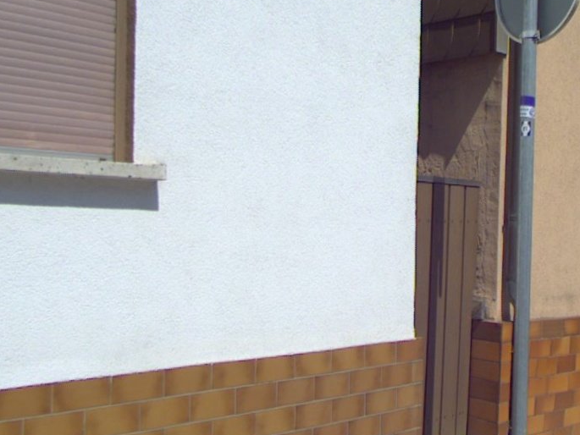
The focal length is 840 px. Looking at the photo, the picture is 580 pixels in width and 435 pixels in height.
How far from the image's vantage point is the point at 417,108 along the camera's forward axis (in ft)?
15.3

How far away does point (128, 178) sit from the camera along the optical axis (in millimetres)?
3471

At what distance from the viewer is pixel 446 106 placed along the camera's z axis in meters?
5.57

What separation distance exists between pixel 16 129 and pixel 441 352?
2.88 metres

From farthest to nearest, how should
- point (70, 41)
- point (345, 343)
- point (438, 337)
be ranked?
point (438, 337) > point (345, 343) > point (70, 41)

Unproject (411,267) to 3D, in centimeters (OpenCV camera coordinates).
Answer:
(68, 26, 463)

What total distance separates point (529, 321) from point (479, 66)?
160cm

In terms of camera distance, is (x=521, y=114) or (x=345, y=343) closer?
(x=345, y=343)

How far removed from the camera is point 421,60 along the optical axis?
574 cm

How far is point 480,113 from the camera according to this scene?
17.6 feet

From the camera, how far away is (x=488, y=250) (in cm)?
531

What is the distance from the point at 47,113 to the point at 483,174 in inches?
118

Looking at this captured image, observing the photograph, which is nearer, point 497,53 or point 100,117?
point 100,117

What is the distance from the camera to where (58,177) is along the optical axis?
3274 millimetres

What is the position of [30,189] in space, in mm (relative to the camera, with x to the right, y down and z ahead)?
(-959, -101, 3204)

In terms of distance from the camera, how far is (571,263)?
5744 mm

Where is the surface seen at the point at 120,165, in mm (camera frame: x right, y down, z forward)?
(-656, -194, 3338)

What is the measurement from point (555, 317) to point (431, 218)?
4.05ft

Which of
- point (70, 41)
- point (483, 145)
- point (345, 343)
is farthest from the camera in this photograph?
point (483, 145)

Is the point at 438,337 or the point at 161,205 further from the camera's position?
the point at 438,337

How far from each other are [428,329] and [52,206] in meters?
2.54

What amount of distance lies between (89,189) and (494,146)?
2.88 m

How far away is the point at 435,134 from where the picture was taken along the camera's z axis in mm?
5657
